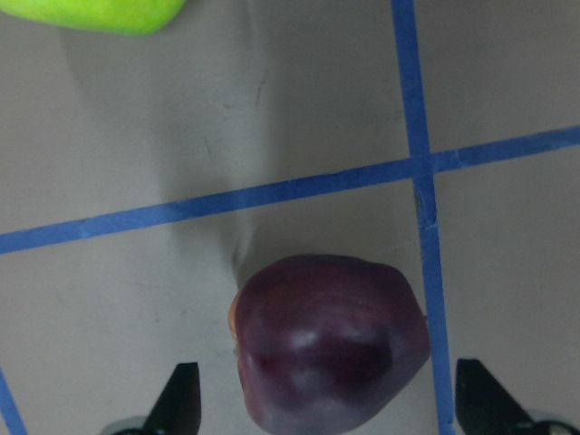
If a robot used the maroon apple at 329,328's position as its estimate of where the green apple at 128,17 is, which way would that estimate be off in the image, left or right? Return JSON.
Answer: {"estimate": "right"}
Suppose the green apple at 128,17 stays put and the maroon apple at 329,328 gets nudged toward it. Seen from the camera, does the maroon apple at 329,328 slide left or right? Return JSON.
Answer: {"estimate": "left"}
